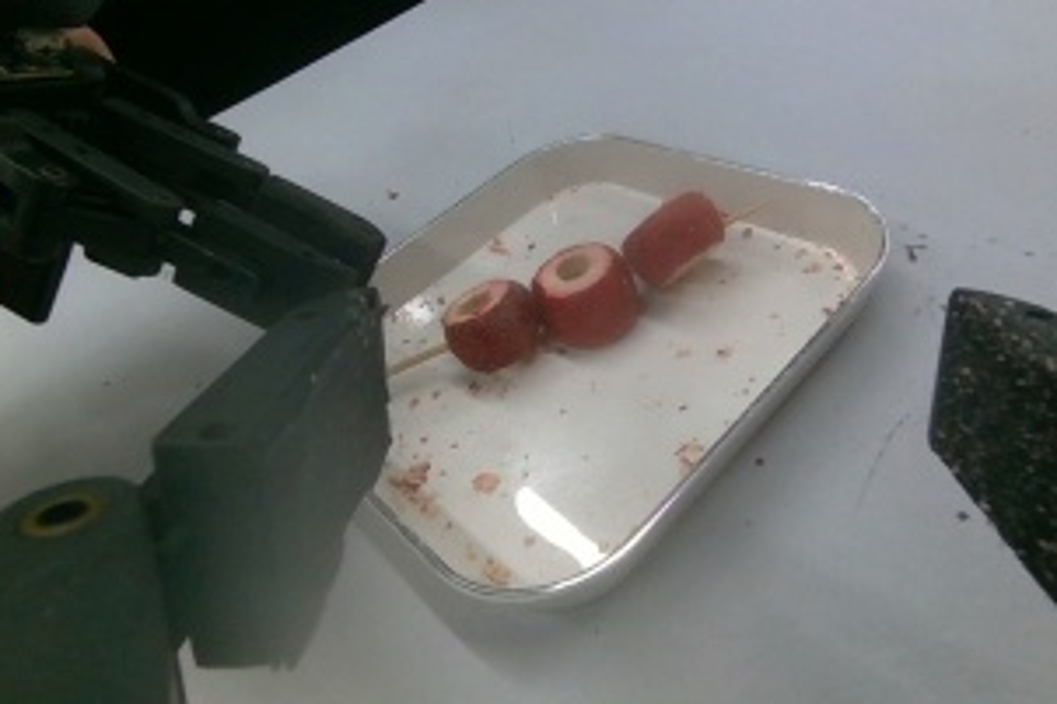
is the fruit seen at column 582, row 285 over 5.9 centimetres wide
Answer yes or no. no
